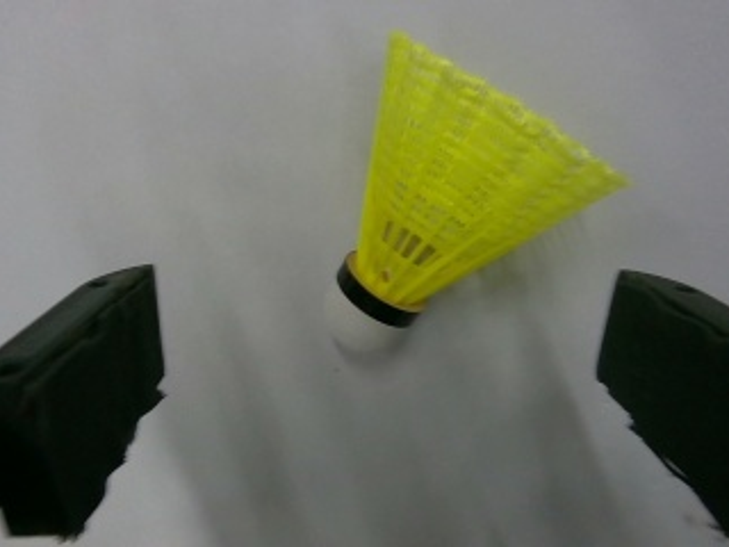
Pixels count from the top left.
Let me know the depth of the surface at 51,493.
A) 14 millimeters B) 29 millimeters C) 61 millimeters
C) 61 millimeters
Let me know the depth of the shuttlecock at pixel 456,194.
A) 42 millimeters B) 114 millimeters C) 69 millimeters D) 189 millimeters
B) 114 millimeters
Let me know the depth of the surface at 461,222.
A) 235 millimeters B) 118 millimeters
B) 118 millimeters
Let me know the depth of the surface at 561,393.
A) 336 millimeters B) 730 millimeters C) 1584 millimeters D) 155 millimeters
D) 155 millimeters
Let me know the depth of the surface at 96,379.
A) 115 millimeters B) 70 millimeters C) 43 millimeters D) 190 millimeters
B) 70 millimeters
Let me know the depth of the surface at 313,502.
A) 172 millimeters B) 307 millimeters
A) 172 millimeters
